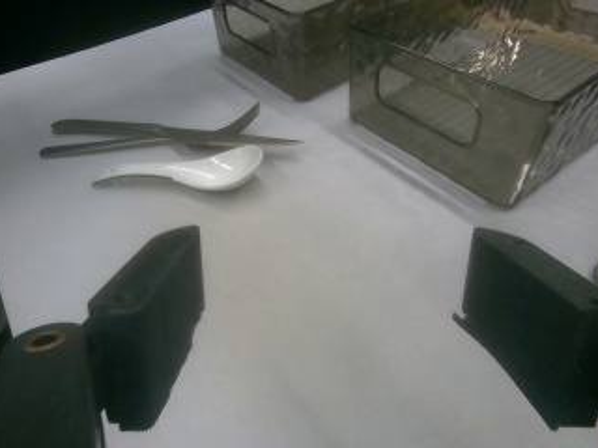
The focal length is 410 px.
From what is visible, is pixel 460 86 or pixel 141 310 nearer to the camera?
pixel 141 310

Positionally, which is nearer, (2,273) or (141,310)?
(141,310)

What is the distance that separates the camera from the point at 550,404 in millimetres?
74

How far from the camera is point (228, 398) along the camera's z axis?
0.189 meters

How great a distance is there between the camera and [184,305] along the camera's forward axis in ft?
0.277

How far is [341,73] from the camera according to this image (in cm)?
36.6

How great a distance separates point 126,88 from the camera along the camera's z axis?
39.9cm

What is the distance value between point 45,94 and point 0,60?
26.20 inches

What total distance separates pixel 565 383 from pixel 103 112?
398 millimetres

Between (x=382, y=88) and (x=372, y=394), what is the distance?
20.3 cm

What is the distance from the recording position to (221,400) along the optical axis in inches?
7.41

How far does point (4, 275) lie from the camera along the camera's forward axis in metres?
0.250

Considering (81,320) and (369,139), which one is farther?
(369,139)

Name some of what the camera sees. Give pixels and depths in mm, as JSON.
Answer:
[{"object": "fork", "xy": [238, 120], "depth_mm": 336}, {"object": "white spoon", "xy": [210, 168], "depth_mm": 292}, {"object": "knife", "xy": [266, 142], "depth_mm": 304}]

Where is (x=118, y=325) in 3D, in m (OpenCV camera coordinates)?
(-0.029, 0.016, 0.064)

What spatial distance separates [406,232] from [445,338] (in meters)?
0.072

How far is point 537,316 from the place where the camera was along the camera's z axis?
0.251 ft

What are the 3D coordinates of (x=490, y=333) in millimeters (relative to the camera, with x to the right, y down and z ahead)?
(43, 25, 91)
